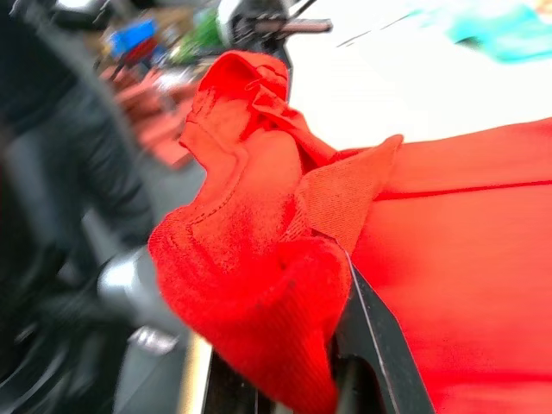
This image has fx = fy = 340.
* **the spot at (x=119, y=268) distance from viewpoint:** 38.6cm
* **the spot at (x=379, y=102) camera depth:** 36.5cm
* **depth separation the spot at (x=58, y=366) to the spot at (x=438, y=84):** 7.5cm
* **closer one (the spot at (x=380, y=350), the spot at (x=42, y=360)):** the spot at (x=380, y=350)
